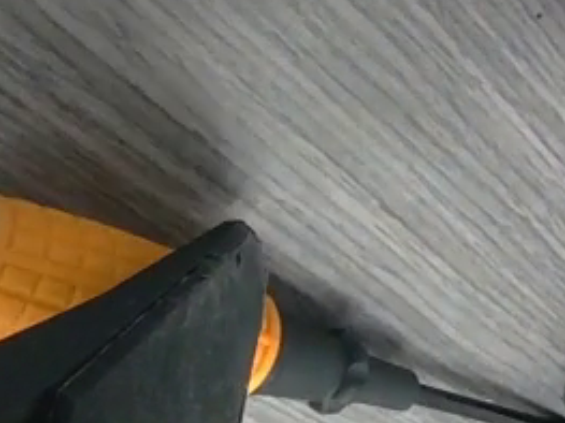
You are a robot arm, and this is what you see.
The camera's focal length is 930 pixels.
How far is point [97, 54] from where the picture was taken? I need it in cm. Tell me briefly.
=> Depth: 13.9 cm.
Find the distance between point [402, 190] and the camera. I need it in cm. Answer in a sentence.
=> The depth is 16.7 cm.
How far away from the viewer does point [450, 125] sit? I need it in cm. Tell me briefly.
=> Around 16.0 cm.
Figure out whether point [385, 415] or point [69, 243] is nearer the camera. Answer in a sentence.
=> The nearer one is point [69, 243].
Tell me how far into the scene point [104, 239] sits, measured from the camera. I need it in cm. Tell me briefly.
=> Somewhere near 14.5 cm.
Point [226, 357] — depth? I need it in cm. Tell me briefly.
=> About 14.0 cm from the camera.
